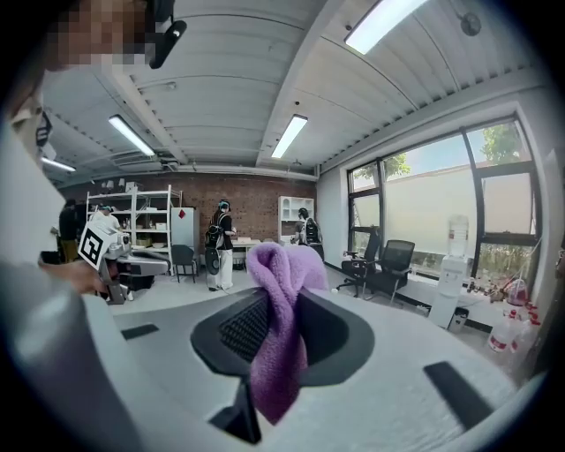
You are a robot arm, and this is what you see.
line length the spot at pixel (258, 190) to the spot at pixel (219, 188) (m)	1.10
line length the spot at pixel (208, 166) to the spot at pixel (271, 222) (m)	2.27
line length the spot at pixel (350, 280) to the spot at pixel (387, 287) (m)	1.09
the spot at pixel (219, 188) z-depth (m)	3.43
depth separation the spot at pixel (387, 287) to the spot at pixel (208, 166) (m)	1.55
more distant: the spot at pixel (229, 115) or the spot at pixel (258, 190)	spot at pixel (258, 190)
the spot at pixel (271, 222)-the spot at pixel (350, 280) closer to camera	spot at pixel (350, 280)
